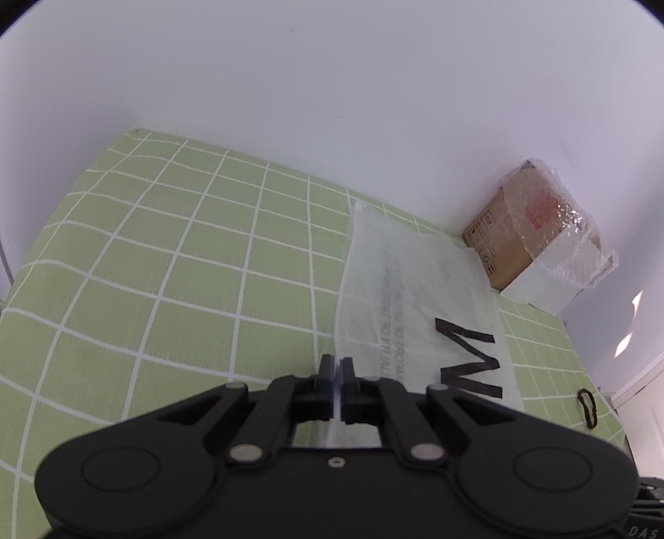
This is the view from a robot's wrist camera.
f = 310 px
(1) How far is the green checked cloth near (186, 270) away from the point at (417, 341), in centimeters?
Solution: 17.3 centimetres
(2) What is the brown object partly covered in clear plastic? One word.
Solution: Box
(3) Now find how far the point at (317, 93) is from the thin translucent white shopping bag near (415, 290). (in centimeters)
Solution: 23.7 centimetres
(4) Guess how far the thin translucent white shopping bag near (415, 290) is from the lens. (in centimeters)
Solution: 27.6 centimetres
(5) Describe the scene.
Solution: A black gripper points toward a surface covered with a green cloth with white grid lines, set against a pale wall. A translucent white plastic bag with a large black letter lies flat on it, with a brown box partly covered in clear plastic behind. A small dark loop rests on the cloth at the right.
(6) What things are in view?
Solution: Checked cloth, plastic bag, cardboard box, small dark loop, black gripper
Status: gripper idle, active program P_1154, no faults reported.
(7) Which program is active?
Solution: The active program is P_1154.
